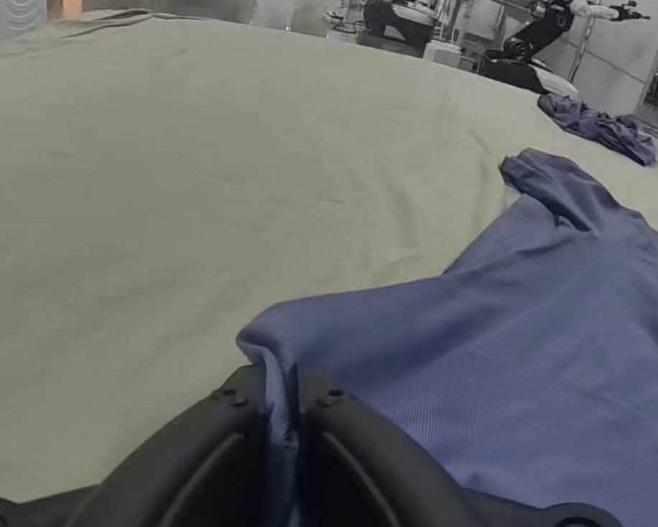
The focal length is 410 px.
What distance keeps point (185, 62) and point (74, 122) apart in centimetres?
27.9

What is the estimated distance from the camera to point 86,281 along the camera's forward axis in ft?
0.713

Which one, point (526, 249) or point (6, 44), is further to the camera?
point (6, 44)

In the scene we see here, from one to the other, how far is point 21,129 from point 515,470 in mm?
487

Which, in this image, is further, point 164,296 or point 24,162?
point 24,162

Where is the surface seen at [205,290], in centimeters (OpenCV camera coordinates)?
(-7.4, 1.7, 23.9)

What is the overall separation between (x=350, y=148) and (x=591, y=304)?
287 millimetres

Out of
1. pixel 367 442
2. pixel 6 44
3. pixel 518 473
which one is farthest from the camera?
pixel 6 44

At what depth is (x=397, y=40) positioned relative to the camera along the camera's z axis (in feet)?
12.021

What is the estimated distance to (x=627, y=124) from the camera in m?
0.824

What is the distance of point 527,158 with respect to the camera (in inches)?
19.34

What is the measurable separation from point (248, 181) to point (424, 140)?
26.4 centimetres

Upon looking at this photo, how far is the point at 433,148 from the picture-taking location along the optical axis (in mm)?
484

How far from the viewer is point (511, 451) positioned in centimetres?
17.3

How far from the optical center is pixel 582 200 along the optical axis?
1.406ft

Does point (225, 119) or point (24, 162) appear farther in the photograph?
point (225, 119)

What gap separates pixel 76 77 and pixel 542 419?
2.048 ft

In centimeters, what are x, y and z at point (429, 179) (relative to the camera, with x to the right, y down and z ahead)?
(10.7, -8.5, 41.4)

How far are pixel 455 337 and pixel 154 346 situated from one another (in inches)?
6.70

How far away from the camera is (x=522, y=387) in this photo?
0.667ft

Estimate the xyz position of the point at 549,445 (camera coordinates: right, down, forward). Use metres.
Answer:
(0.111, 0.094, 0.177)

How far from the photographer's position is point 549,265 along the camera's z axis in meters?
0.325

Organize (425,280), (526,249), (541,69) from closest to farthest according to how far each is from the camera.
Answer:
(425,280) < (526,249) < (541,69)
